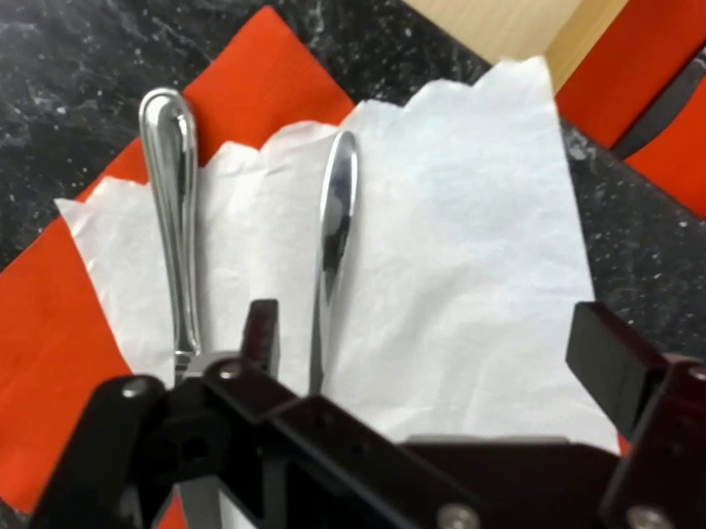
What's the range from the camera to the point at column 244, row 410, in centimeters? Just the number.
10.0
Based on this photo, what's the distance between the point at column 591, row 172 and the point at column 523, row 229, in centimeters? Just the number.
3.2
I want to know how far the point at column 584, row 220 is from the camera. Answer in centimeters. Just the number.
21.1
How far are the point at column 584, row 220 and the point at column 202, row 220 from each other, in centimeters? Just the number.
14.8
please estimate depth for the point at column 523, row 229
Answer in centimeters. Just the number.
21.1
